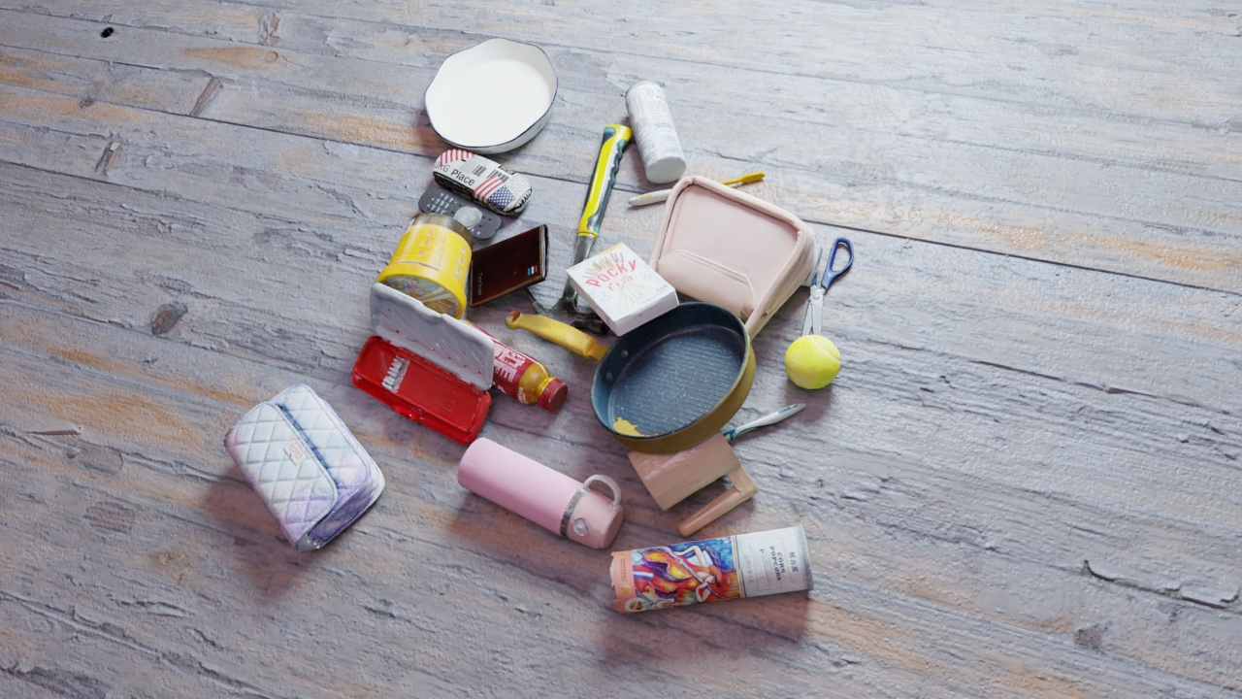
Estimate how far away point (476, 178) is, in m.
1.256
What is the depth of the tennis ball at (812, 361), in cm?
106.2
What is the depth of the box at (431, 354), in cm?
113.2
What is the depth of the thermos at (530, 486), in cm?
104.9
